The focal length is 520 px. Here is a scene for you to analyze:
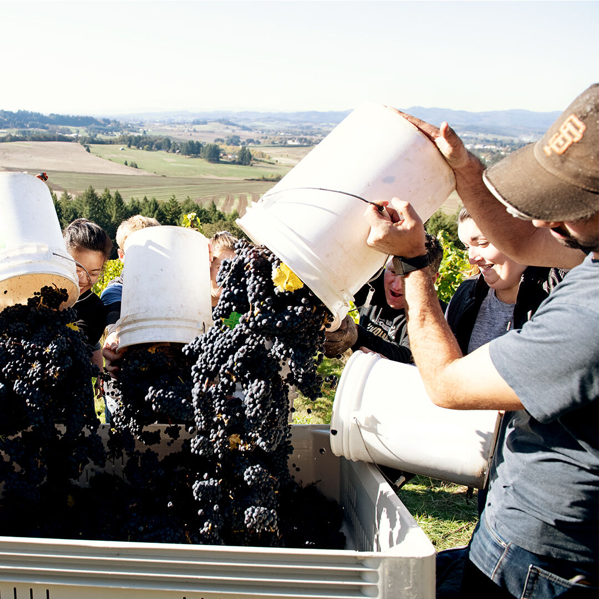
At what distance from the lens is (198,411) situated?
168cm

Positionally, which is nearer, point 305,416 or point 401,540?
point 401,540

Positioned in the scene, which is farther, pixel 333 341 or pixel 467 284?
pixel 467 284

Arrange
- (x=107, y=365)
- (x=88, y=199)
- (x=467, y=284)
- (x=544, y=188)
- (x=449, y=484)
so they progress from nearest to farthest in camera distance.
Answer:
1. (x=544, y=188)
2. (x=107, y=365)
3. (x=467, y=284)
4. (x=449, y=484)
5. (x=88, y=199)

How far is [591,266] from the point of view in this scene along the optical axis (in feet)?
4.02

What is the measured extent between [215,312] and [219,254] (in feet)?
6.32

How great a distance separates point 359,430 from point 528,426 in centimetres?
58

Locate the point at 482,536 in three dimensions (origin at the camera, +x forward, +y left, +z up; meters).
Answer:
(1.50, -0.52, -0.68)

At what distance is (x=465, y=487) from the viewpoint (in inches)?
139

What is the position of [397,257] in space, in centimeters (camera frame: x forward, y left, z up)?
(156, -29, 12)

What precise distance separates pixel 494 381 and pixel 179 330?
1082 mm

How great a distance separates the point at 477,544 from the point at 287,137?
71904mm

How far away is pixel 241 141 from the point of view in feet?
205

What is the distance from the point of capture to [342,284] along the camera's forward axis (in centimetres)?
154

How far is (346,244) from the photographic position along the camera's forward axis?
4.94 ft

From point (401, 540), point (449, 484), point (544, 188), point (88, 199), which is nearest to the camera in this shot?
point (544, 188)

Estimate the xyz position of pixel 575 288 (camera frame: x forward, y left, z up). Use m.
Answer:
(1.23, -0.65, 0.03)

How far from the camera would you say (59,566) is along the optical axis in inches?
50.3

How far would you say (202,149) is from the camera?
49.4 metres

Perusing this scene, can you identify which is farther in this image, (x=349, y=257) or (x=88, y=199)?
(x=88, y=199)

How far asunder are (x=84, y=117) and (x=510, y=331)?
73.7m

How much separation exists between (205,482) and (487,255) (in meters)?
1.71

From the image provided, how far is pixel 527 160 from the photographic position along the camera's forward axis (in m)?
1.29
